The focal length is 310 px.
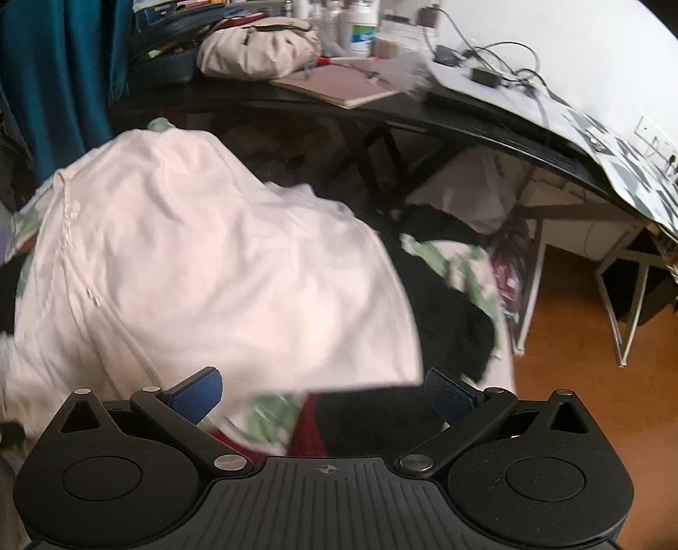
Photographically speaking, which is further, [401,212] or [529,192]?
[529,192]

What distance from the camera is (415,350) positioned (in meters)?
0.319

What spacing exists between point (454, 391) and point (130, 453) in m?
0.099

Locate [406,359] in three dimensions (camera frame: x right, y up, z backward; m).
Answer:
(0.084, -0.067, -0.317)

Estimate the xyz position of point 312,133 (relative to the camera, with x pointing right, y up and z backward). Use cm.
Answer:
(-4.1, 50.8, -90.7)

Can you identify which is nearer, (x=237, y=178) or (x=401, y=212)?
(x=237, y=178)

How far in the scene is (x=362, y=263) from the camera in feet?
1.228

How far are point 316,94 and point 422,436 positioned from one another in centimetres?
49.8

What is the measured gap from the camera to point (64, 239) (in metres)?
0.270

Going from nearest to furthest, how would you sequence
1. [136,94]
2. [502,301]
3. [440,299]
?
[440,299], [136,94], [502,301]

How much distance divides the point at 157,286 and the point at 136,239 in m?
0.061

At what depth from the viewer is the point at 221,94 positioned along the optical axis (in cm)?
44.7

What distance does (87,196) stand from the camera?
28.5cm

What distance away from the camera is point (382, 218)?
60.2 centimetres

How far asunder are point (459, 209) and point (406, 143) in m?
0.323

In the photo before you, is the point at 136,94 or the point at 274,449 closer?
the point at 274,449

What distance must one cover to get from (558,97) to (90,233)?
125.5cm

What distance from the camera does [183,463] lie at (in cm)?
5.3

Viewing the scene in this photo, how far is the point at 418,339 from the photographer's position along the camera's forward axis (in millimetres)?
339

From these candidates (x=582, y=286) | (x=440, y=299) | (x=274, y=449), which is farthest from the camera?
(x=582, y=286)

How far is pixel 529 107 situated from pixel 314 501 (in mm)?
689

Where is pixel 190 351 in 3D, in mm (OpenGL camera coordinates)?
(-130, -54, -283)

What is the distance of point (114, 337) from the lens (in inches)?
10.55
